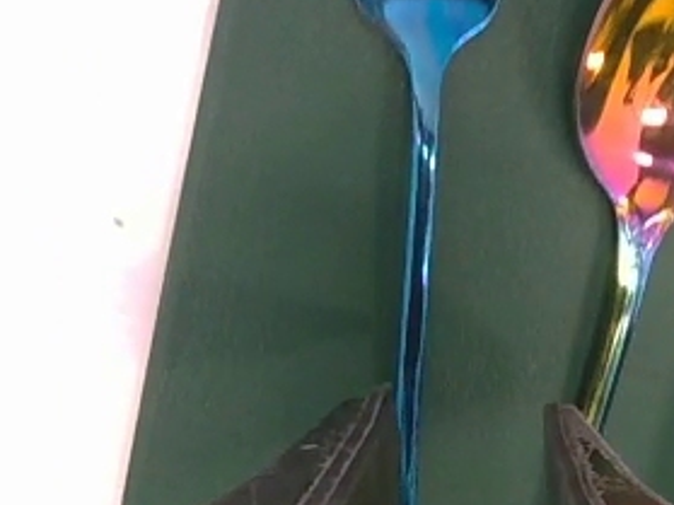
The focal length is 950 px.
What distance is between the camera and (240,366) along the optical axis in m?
0.167

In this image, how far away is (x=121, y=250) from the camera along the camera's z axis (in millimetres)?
159

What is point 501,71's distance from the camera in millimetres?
155

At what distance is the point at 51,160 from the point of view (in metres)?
0.154

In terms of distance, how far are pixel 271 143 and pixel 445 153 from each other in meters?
0.028

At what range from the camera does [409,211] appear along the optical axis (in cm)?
16.0

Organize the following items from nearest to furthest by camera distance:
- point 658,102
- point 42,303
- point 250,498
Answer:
point 250,498, point 658,102, point 42,303

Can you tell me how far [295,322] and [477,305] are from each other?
0.104 feet

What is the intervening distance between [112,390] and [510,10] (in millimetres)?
91

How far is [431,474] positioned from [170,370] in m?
0.051

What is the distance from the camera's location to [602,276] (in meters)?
0.167

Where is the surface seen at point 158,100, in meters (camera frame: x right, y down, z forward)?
(-0.027, -0.023, 0.153)

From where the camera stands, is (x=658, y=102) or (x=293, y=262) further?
(x=293, y=262)

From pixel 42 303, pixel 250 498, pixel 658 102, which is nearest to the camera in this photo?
pixel 250 498

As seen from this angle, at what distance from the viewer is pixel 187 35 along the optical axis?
150 mm

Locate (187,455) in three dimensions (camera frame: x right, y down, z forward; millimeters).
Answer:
(-26, 36, 171)

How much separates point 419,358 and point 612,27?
65 mm

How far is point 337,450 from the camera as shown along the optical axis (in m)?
0.115

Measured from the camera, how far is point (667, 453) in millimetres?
180

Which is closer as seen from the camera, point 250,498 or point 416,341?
point 250,498

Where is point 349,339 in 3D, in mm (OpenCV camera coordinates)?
(2, 15, 167)

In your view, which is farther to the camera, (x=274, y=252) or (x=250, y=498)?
(x=274, y=252)

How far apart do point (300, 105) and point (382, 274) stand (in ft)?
0.103
